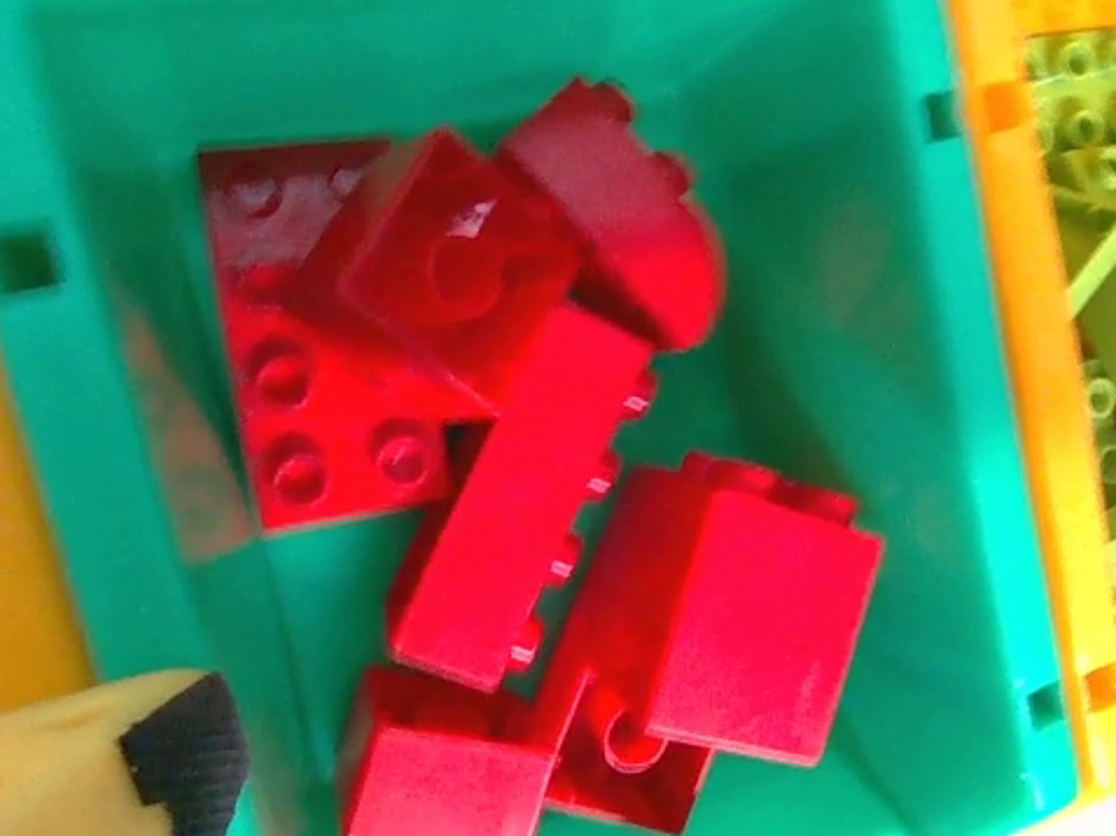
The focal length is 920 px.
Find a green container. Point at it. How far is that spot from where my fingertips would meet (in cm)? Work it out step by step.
Where the fingertips would meet: at (681, 723), depth ≈ 9.4 cm
Green container: at (136, 31), depth ≈ 10.1 cm
Forward = object depth - fingertip depth = 10.1 - 9.4 = 0.7 cm
Right of the fingertips ≈ -6.1 cm
Down from the fingertips ≈ -7.4 cm
Total distance = √(forward² + right² + down²) = √(0.7² + (-6.1)² + (-7.4)²) = 9.6 cm
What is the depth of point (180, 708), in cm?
8.4
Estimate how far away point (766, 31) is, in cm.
14.5
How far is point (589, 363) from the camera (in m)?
0.156
